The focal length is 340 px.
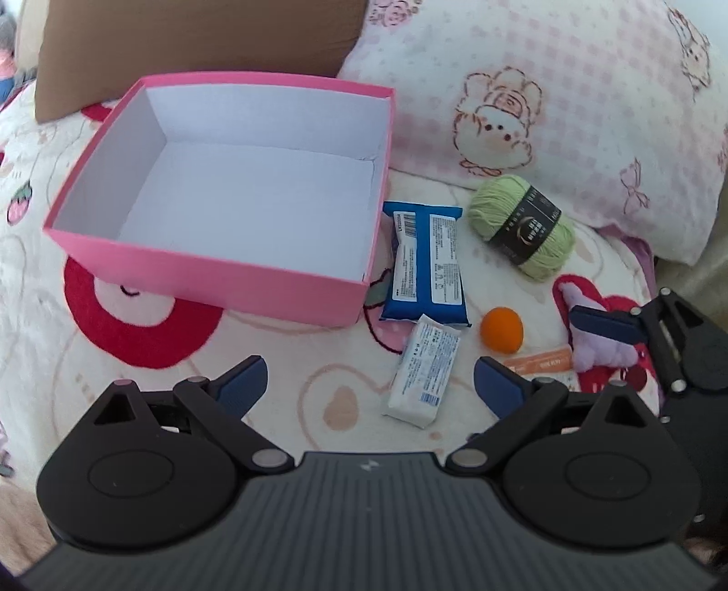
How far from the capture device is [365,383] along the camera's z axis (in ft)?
0.913

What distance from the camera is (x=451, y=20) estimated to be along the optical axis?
275 millimetres

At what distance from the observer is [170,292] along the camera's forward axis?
0.269m

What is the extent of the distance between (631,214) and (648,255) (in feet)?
0.222

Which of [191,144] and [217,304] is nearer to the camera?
[217,304]

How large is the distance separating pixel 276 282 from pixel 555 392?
0.573ft

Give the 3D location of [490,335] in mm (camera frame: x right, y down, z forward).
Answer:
(109, 46, 287)

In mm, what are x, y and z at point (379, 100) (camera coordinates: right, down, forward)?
(11, -173, 289)

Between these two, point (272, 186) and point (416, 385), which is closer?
point (416, 385)

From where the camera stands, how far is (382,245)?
337mm

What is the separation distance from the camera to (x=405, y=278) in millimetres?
300

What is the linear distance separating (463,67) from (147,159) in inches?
14.74

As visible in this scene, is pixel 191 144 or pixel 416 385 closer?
pixel 416 385

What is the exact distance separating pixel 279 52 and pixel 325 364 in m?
0.376

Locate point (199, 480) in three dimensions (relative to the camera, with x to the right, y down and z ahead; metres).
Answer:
(-0.031, 0.036, 0.049)

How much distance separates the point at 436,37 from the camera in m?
0.289

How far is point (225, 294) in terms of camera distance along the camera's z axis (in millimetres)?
252

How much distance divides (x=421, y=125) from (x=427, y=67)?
0.067 metres

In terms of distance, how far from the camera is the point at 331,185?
13.94 inches

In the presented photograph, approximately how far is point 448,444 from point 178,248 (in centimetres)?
31.2

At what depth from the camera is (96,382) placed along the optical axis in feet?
0.765
